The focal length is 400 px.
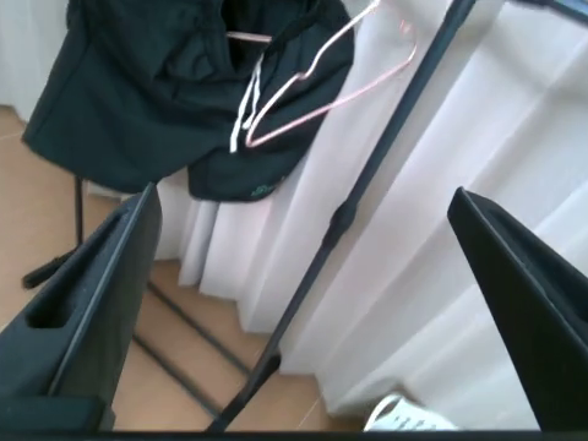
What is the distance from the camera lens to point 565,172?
0.636m

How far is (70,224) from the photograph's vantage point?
135.5cm

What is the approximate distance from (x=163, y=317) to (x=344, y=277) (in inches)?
23.66

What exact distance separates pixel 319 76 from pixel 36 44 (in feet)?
3.267

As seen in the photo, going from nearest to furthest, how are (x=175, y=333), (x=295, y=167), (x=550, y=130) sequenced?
(x=550, y=130) → (x=295, y=167) → (x=175, y=333)

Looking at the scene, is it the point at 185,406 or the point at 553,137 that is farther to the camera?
the point at 185,406

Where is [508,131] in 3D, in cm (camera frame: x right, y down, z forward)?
(34.4, -14.2, 64.6)

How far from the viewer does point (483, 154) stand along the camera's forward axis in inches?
27.23

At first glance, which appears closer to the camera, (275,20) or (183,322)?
(275,20)

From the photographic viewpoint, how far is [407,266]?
0.906 metres

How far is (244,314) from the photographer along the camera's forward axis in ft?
4.313

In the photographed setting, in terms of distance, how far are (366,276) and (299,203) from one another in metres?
0.248

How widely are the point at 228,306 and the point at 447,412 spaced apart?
730 millimetres

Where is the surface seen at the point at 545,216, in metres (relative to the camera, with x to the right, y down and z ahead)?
(0.428, -0.007, 0.687)

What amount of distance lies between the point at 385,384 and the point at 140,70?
1.000m

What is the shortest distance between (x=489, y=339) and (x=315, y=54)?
0.715 meters

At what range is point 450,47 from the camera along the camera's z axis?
63.5cm

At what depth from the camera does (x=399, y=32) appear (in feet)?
2.098

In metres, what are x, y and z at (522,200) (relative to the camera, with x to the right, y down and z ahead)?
(0.394, -0.035, 0.696)

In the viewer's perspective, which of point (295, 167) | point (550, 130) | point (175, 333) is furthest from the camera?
point (175, 333)

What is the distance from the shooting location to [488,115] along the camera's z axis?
652 mm

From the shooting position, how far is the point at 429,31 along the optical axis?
62.5 centimetres

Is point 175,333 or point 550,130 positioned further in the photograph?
point 175,333
